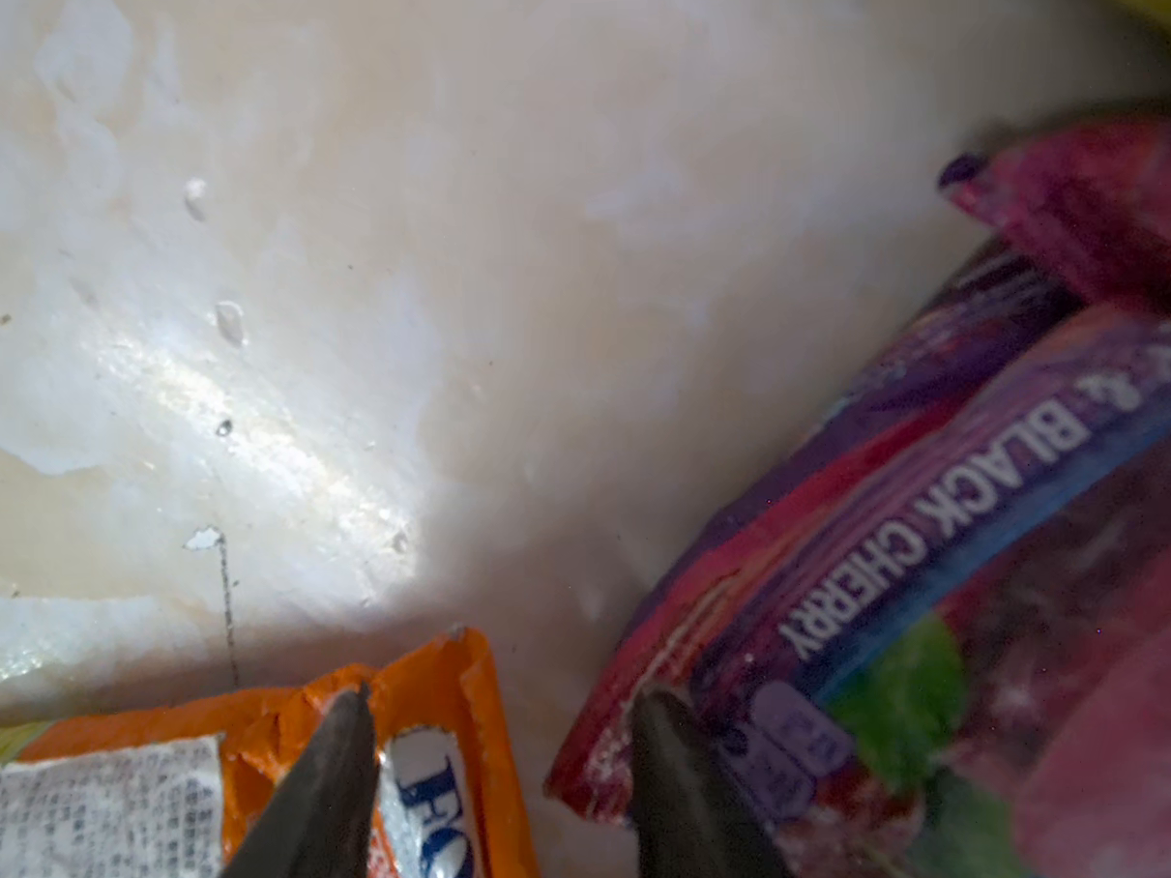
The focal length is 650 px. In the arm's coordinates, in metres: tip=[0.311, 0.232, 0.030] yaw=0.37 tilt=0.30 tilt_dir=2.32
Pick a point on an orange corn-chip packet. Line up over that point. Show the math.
Orange corn-chip packet: pixel (37, 838)
Where the gripper would land: (495, 688)
Error right in the picture ≈ -0.076 m
Error up in the picture ≈ -0.026 m
Picture right, in the arm's axes = (cos(yaw), sin(yaw)) = (cos(0.37), sin(0.37)) = (0.932, 0.362)
Picture up, in the arm's axes = (-sin(yaw), cos(yaw)) = (-0.362, 0.932)
Move = error right * picture right + error up * picture up = -0.076 * (0.932, 0.362) + (-0.026) * (-0.362, 0.932) = (-0.061, -0.052) m
New position = tip + move = (0.311, 0.232) + (-0.061, -0.052) = (0.250, 0.180) m
Distance to move = sqrt((-0.061)^2 + (-0.052)^2) = 0.080 m
Lined up to begin with (within 0.02 m)? 0.080 >= 0.02, so no
